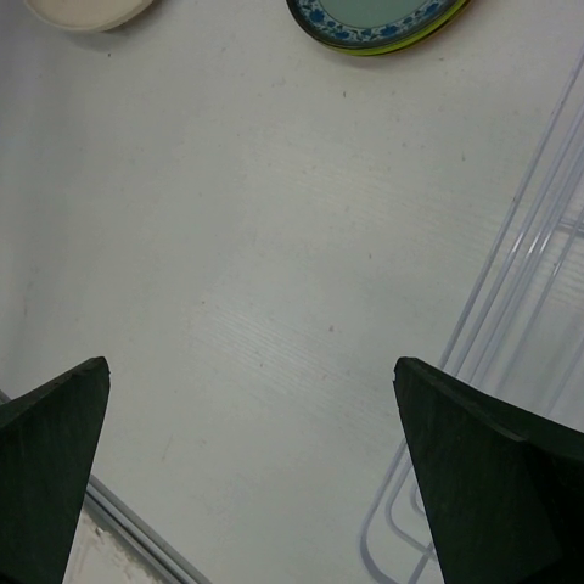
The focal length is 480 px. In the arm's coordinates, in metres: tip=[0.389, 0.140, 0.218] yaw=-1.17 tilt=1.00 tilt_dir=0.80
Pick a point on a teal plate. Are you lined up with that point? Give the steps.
Teal plate: at (366, 27)
Spot straight below the gripper: (415, 337)
Error right in the picture ≈ -0.022 m
Error up in the picture ≈ 0.227 m
Picture right, in the arm's axes = (cos(yaw), sin(yaw)) = (cos(-1.17), sin(-1.17)) = (0.390, -0.921)
Picture up, in the arm's axes = (-sin(yaw), cos(yaw)) = (0.921, 0.390)
Move = error right × picture right + error up × picture up = -0.022 × (0.390, -0.921) + 0.227 × (0.921, 0.390) = (0.200, 0.109) m
Goal = tip + move = (0.389, 0.140) + (0.200, 0.109) = (0.589, 0.249) m
Distance to move = √(0.200² + 0.109²) = 0.228 m
Lined up (within 0.02 m)? 0.228 ≥ 0.02, so no
